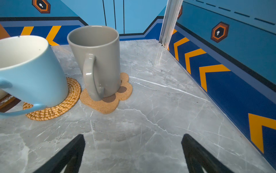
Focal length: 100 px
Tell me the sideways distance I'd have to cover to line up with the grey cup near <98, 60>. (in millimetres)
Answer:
About 53 millimetres to the left, I think.
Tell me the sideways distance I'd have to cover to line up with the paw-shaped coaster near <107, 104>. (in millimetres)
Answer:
About 56 millimetres to the left, I think.
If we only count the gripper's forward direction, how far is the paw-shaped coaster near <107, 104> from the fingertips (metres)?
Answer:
0.106 metres.
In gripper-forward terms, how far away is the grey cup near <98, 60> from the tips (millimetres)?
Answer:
The grey cup near <98, 60> is 86 millimetres ahead.
